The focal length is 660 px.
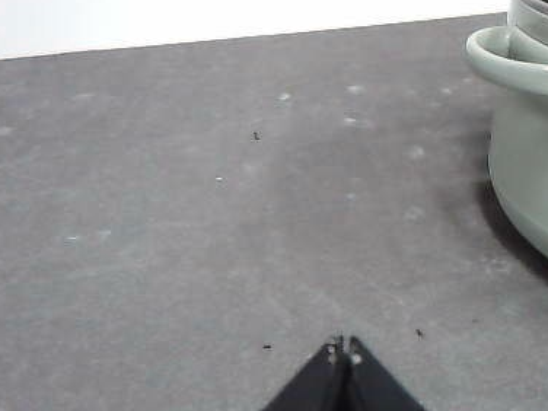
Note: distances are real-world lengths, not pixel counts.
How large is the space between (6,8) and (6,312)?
512 mm

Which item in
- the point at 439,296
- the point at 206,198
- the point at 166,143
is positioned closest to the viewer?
the point at 439,296

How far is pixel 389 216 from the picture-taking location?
0.403m

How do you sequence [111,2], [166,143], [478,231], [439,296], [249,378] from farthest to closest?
1. [111,2]
2. [166,143]
3. [478,231]
4. [439,296]
5. [249,378]

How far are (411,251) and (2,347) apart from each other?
21.6 cm

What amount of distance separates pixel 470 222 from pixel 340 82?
0.885 feet

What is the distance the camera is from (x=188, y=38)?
79.3cm

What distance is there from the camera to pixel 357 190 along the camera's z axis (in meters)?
0.436

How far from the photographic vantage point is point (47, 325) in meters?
0.347

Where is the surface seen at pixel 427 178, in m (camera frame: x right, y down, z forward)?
(0.103, -0.018, 0.438)

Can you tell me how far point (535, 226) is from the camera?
31.7 centimetres

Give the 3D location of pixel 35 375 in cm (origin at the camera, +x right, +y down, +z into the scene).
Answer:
(-10.9, 7.8, 31.6)

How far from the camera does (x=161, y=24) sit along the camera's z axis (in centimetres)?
78.3

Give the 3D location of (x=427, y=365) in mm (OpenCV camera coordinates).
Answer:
(69, 72, 290)

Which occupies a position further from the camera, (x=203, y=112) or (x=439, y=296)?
(x=203, y=112)

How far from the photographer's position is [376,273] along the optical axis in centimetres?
35.4

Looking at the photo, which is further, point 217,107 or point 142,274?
point 217,107

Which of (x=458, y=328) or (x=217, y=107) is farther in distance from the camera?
(x=217, y=107)

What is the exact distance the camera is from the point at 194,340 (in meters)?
0.324

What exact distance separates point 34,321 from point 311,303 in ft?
0.464

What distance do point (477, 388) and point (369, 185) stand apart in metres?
0.191

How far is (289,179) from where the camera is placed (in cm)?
45.9

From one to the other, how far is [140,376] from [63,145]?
299 mm
